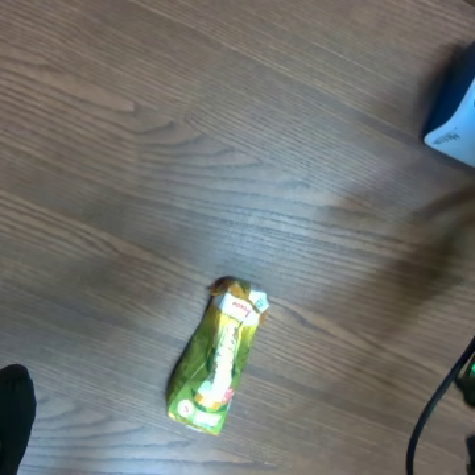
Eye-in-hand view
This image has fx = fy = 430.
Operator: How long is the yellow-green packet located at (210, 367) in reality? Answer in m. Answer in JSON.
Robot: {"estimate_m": 0.136}
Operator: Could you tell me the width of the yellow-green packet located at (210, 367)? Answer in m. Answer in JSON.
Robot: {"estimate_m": 0.056}
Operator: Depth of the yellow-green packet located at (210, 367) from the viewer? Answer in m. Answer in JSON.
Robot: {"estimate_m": 0.379}
